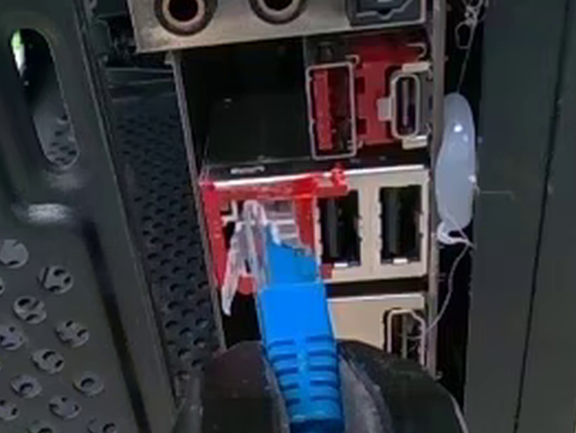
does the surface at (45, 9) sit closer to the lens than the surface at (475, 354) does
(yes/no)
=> yes
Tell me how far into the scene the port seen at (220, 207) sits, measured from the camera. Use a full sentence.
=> Seen from the camera, the port seen at (220, 207) lies at a depth of 12 centimeters.
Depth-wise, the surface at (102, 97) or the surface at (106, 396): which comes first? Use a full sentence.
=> Between the surface at (102, 97) and the surface at (106, 396), the lens is nearest to the surface at (102, 97).
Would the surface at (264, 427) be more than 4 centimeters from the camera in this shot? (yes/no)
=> yes
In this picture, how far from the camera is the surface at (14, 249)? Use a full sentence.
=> Relative to the camera, the surface at (14, 249) sits at a depth of 12 centimeters.
